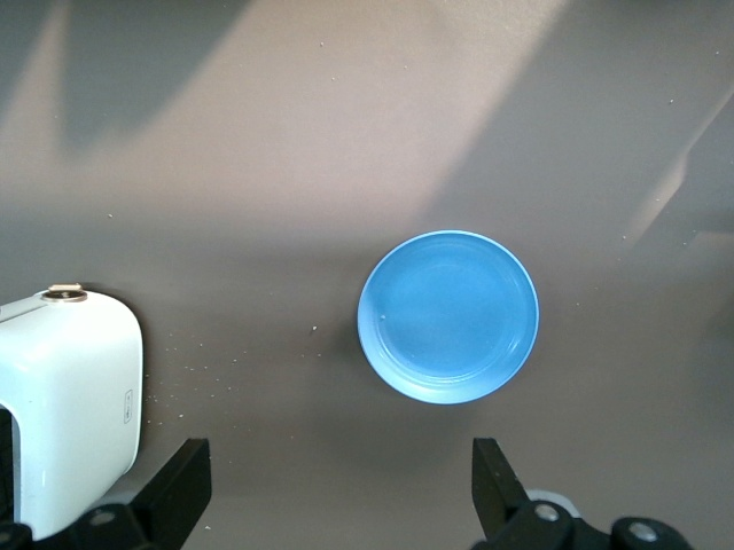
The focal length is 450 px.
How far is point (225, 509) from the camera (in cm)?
56.1
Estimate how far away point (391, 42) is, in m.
0.46
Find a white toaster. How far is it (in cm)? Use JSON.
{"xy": [70, 340], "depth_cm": 39.6}
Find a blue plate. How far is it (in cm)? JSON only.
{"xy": [447, 315], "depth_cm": 50.8}
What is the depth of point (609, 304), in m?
0.51
